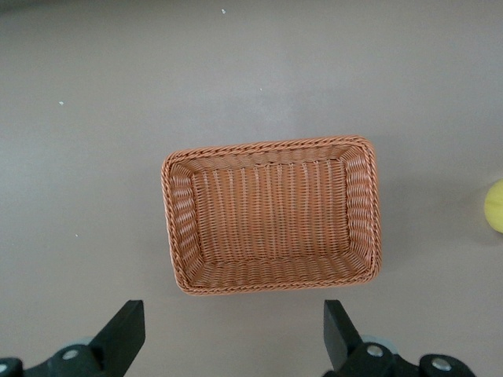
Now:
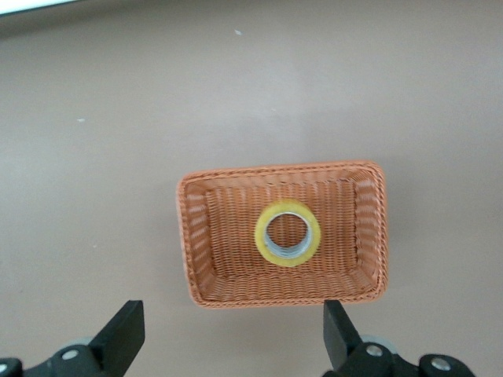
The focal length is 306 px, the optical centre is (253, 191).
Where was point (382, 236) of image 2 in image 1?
[374, 214]
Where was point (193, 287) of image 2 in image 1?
[180, 273]
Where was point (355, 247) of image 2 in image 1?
[347, 228]
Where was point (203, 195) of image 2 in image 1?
[190, 178]
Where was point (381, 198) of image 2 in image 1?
[372, 174]
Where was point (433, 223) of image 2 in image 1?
[426, 202]
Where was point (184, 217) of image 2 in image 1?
[168, 199]
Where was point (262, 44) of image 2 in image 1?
[248, 21]
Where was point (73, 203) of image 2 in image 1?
[54, 189]
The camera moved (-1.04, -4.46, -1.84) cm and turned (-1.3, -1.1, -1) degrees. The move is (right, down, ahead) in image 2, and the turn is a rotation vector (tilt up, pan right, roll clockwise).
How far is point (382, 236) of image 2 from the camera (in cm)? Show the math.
Match in image 1: (374, 214)
Lens distortion: small
With the camera's turn undone = (374, 214) rotated by (1.3, 1.1, 1) degrees = (380, 209)
Parallax in y = 209 - 236 = -27 px
Pixels from centre = 209 - 191 = 18 px
Depth = (focal length * move down - pixels from centre * move ahead) / parallax = (306 * (-4.46) - 18 * (-1.84)) / (-27) = (-1364.76 - (-33.12)) / (-27) = -1331.64 / (-27) = 49.3 cm
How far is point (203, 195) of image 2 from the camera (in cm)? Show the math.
Match in image 1: (190, 178)
Lens distortion: small
With the camera's turn undone = (190, 178) rotated by (1.3, 1.1, 1) degrees = (196, 170)
Parallax in y = 170 - 195 = -25 px
Pixels from centre = 170 - 191 = -21 px
Depth = (focal length * move down - pixels from centre * move ahead) / parallax = (306 * (-4.46) - (-21) * (-1.84)) / (-25) = (-1364.76 - 38.64) / (-25) = -1403.4 / (-25) = 56.1 cm
